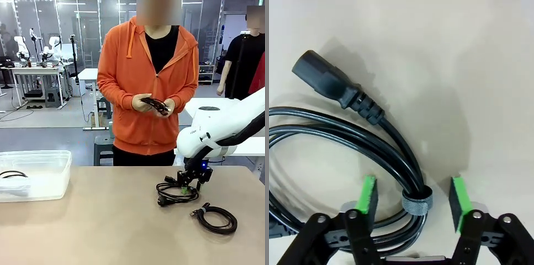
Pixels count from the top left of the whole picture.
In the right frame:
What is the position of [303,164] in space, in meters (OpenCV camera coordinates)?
(-0.082, 0.026, 0.153)

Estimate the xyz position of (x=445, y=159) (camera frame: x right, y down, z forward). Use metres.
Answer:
(0.032, 0.020, 0.144)

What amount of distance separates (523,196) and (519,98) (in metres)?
0.09

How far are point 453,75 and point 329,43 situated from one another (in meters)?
0.09

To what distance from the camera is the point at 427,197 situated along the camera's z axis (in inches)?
5.28

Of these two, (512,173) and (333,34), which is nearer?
(333,34)

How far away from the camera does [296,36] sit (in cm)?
12.0

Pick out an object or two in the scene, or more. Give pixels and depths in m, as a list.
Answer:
- grey strap (417, 201): 0.133 m

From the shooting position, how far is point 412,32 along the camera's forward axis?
0.383 feet

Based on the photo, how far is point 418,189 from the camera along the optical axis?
13.9 centimetres

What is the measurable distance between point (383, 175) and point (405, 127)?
42 mm

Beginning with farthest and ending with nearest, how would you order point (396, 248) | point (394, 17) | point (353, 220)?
point (396, 248), point (394, 17), point (353, 220)

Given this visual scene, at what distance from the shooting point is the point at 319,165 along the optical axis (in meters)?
0.15

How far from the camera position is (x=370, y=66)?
125mm

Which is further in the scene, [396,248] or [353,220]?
[396,248]

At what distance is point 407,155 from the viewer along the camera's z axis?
138 millimetres

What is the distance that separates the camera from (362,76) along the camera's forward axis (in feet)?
0.42
